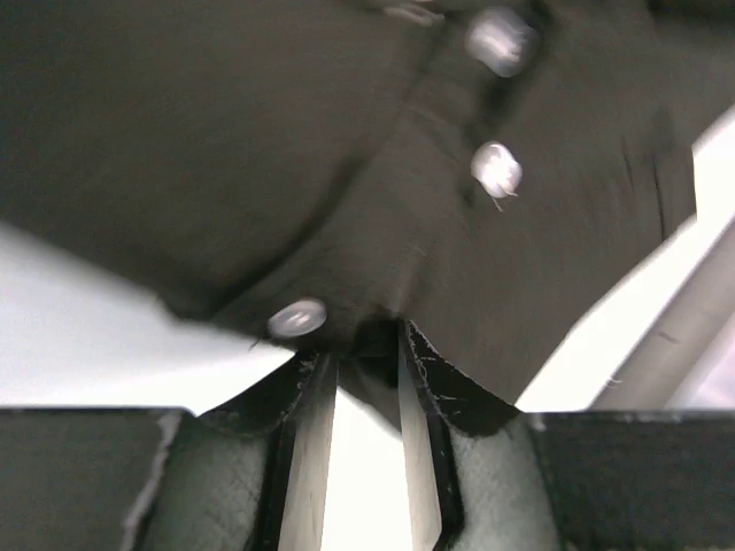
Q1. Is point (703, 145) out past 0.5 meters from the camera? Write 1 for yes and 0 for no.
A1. 0

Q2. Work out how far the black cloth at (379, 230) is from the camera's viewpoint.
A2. 0.159 meters

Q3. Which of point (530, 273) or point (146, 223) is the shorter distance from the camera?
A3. Point (146, 223)

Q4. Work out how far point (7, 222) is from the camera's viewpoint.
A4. 0.101 meters

